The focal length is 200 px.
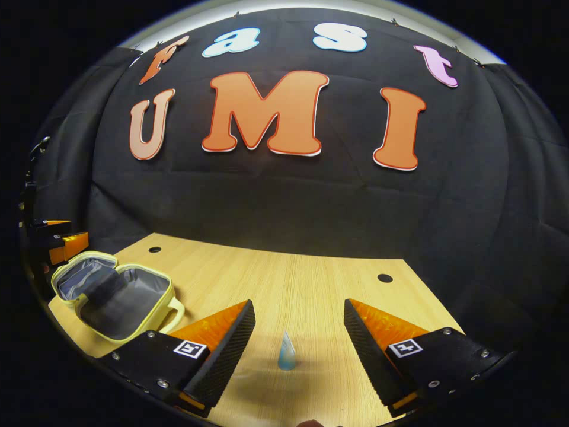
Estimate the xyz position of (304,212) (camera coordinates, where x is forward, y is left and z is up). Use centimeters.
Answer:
(58.1, -6.0, 0.3)

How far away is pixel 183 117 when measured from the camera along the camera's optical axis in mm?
496

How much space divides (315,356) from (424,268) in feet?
2.093

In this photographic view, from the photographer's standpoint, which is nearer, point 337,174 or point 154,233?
point 337,174

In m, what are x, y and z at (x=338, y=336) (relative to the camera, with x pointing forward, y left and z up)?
(0.309, -0.109, -0.292)

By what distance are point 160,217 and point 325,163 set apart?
66.0 cm

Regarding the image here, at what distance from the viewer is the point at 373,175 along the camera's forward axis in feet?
1.659

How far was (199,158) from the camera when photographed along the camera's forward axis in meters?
0.545

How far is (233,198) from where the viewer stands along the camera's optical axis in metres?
0.589

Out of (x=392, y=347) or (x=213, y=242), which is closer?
(x=392, y=347)

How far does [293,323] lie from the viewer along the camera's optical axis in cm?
35.1

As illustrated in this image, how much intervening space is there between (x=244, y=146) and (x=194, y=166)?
0.188m

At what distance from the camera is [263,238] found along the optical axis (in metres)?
0.639

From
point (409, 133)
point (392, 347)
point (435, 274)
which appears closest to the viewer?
point (392, 347)

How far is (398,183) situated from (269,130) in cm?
42.0

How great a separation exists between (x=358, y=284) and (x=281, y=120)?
57.6 cm

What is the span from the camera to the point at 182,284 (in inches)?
17.29

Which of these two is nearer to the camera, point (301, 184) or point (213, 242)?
point (301, 184)

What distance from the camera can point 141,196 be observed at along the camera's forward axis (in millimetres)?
628

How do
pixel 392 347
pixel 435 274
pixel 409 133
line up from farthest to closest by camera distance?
pixel 435 274 > pixel 409 133 > pixel 392 347

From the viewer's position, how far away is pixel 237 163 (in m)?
0.538

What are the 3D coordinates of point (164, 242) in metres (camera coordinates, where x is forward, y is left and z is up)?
(0.654, 0.489, -0.129)

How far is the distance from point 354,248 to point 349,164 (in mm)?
321
